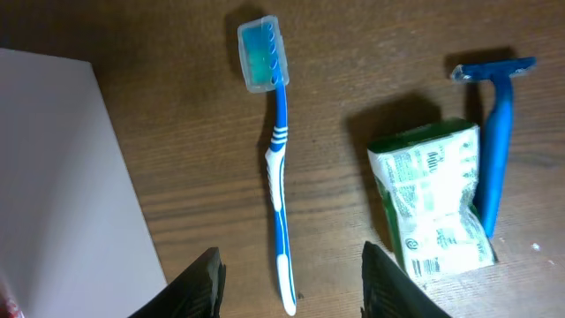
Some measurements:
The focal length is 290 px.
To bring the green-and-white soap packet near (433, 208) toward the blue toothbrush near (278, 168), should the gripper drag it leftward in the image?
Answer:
yes
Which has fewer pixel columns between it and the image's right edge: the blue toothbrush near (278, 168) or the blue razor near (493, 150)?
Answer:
the blue razor
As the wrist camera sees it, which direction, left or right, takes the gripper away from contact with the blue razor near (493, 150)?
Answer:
left
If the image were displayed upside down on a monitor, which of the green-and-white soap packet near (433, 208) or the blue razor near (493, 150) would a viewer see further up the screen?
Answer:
the green-and-white soap packet
